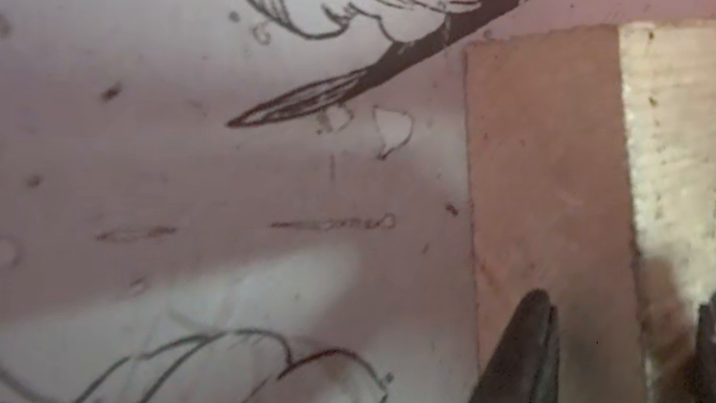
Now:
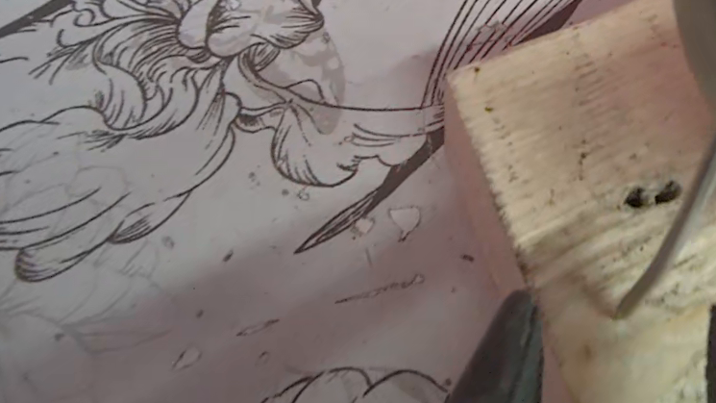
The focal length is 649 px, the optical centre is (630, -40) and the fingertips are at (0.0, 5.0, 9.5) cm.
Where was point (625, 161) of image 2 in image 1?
out of view
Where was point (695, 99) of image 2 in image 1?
out of view
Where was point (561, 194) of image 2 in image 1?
[695, 253]
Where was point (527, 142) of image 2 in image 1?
[678, 167]
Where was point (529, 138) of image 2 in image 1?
[680, 161]
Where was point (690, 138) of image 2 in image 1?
out of view
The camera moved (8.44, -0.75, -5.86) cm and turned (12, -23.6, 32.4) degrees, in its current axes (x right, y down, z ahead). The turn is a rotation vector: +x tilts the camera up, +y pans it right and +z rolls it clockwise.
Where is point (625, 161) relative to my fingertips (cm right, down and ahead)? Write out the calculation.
In image 1: out of view, so can't triangulate
Depth by eye ≈ 13.9 cm
Right of the camera ≈ -0.1 cm
Down from the camera ≈ 4.0 cm
Offset = (right, down, depth) − fingertips = (-0.1, 4.0, 13.9) − (0.0, 5.0, 9.5) = (-0.1, -1.0, 4.4) cm
Is that point where the fingertips would close? no
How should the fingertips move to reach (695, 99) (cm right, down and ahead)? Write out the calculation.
In image 1: out of view, so can't triangulate
Depth by eye ≈ 15.1 cm
Right of the camera ≈ 1.5 cm
Down from the camera ≈ 3.0 cm
Offset = (right, down, depth) − fingertips = (1.5, 3.0, 15.1) − (0.0, 5.0, 9.5) = (1.5, -2.0, 5.6) cm
Is that point where the fingertips would close? no
